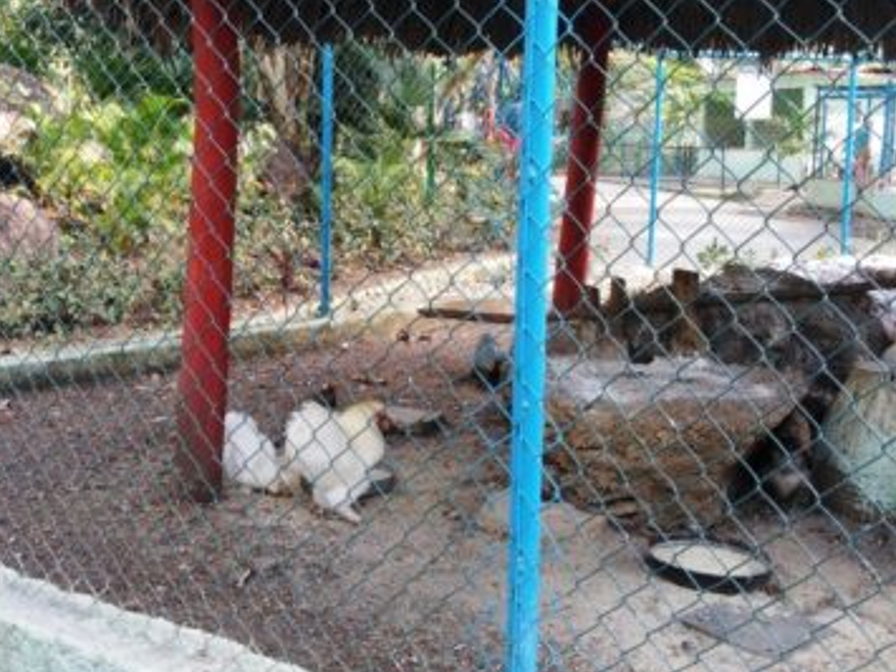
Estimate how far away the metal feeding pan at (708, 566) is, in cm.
351.0
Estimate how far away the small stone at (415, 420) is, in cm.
494.9
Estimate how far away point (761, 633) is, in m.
3.207
